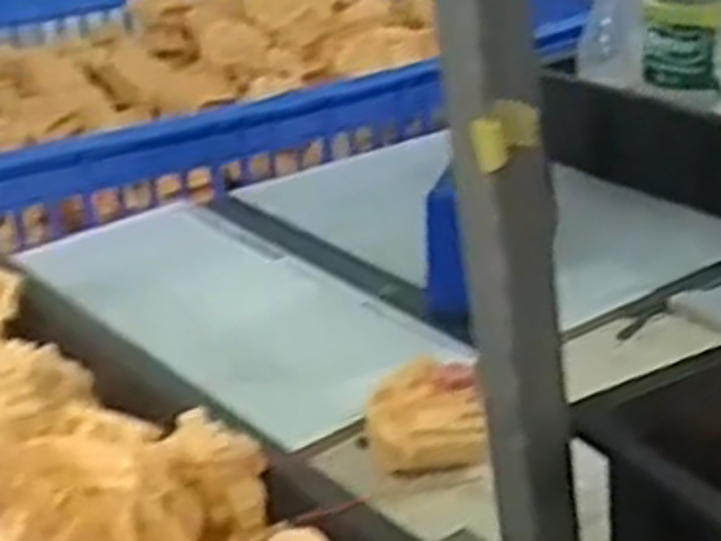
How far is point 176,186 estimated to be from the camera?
1210mm

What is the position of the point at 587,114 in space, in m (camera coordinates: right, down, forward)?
(0.198, -0.136, 1.119)

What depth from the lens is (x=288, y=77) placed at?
1444mm

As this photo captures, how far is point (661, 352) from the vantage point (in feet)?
2.914

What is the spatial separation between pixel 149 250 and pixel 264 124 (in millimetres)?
192

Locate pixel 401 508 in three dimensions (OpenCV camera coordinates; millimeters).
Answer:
(25, 141, 767)

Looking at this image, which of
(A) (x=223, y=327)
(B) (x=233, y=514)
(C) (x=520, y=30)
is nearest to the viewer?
(C) (x=520, y=30)

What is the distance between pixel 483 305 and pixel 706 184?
0.550m

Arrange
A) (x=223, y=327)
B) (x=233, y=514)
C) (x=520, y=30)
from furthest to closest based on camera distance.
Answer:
(x=223, y=327), (x=233, y=514), (x=520, y=30)

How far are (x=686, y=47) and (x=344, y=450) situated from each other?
0.494 m

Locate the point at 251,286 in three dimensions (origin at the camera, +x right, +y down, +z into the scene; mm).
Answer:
(-81, 13, 1034)

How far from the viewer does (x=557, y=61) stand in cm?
119.6

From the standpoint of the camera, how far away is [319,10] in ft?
5.162

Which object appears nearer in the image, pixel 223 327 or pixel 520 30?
pixel 520 30

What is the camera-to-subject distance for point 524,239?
1.831 feet

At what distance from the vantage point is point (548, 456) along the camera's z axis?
611 mm

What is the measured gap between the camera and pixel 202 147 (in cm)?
119.8

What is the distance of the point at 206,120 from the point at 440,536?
571 millimetres

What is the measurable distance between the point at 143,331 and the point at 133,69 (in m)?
0.652

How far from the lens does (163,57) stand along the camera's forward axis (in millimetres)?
1599

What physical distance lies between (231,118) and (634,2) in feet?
1.226
